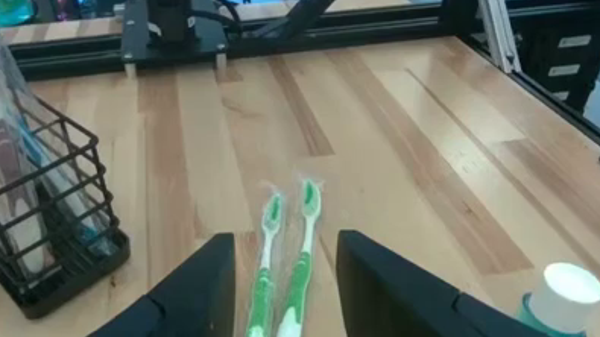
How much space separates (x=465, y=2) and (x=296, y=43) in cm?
21.5

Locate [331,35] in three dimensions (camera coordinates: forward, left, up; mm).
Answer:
(612, -38, 164)

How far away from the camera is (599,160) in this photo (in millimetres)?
444

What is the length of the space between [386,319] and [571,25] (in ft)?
2.361

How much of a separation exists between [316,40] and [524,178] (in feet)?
0.981

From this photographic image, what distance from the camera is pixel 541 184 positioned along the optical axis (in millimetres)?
417

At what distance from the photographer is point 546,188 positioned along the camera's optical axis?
0.413 meters

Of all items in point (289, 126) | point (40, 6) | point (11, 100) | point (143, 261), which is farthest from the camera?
point (40, 6)

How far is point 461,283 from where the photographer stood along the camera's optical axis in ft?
1.091

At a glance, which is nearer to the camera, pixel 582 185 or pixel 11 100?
pixel 11 100

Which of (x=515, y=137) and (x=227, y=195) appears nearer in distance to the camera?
(x=227, y=195)

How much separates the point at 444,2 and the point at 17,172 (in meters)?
0.557

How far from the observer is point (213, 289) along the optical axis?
0.247ft

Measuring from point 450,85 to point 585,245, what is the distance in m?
0.237

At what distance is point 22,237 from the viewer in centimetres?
26.2

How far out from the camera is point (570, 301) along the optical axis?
0.699 ft

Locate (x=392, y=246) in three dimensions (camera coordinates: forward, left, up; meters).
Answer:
(0.356, -0.064, -0.055)

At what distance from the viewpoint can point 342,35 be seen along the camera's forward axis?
0.616 metres

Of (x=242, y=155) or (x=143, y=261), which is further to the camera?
(x=242, y=155)

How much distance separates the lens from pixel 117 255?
319 mm

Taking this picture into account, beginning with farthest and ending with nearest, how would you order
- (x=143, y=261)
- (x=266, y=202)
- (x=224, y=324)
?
(x=266, y=202) → (x=143, y=261) → (x=224, y=324)

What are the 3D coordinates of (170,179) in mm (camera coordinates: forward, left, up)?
(407, 110, -10)

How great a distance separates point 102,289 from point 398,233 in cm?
21.1
